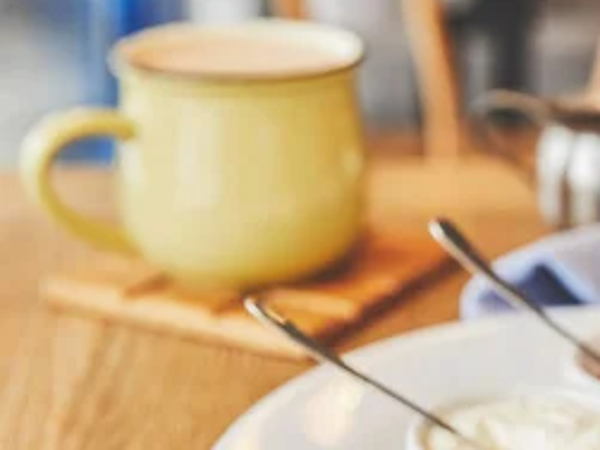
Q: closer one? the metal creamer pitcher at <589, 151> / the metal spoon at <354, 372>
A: the metal spoon
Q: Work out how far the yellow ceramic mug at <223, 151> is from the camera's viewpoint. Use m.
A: 0.794 meters
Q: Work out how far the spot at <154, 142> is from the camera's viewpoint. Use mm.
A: 802 millimeters
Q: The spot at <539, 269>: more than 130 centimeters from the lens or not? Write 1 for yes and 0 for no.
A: 0
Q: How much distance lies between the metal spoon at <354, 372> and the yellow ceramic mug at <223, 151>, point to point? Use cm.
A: 16.0 centimeters
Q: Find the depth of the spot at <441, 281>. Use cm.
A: 86.9 centimeters
